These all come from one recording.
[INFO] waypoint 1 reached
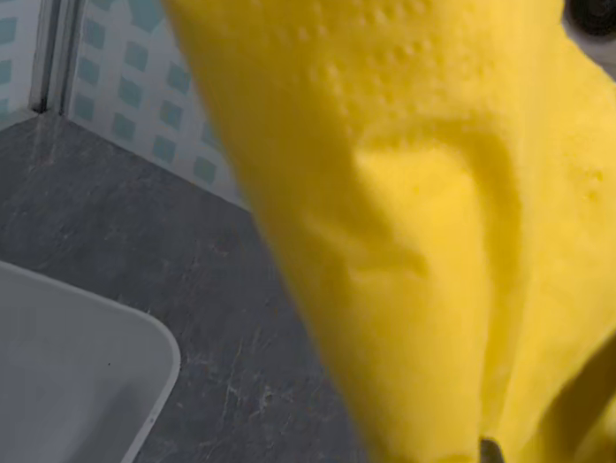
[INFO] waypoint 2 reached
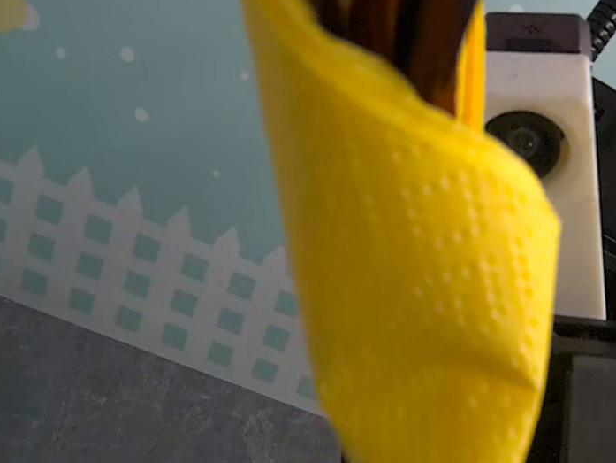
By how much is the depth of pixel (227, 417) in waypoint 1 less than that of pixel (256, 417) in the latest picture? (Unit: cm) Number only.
18.9
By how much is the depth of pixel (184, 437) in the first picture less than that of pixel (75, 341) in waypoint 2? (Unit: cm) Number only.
23.8
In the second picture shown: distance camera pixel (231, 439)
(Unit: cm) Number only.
70.6
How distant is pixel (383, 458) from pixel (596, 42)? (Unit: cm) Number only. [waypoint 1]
13.9
